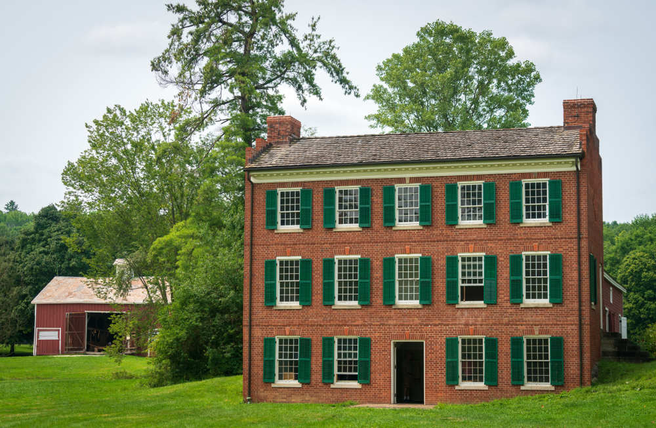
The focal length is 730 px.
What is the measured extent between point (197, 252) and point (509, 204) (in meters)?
19.3

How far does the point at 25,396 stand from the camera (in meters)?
34.0

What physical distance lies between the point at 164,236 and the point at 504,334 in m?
24.2

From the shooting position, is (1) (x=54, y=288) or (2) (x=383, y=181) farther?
(1) (x=54, y=288)

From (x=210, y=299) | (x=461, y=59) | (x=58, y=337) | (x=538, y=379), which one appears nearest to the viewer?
(x=538, y=379)

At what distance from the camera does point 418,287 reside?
2791cm

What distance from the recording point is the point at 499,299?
88.0 feet

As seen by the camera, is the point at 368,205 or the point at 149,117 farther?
the point at 149,117

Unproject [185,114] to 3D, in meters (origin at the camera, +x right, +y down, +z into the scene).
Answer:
(-8.71, -6.09, 44.44)

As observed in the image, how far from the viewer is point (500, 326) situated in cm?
2669

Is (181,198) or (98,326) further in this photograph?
(98,326)

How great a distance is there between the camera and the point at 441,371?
2706cm

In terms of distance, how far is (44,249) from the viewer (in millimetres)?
67312

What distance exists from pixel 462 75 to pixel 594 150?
17.8 metres

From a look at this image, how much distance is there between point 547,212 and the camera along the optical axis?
26781mm

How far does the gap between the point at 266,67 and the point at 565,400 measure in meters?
27.2

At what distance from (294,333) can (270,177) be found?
633cm

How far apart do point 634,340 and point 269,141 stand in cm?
3600

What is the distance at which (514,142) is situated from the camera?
28328mm

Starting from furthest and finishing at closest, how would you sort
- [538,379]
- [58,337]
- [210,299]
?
[58,337], [210,299], [538,379]

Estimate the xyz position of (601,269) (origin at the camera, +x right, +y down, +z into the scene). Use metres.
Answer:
(11.71, 2.39, 31.19)

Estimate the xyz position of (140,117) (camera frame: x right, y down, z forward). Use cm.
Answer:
(-1273, -655, 4947)

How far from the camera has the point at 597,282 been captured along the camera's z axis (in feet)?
95.7
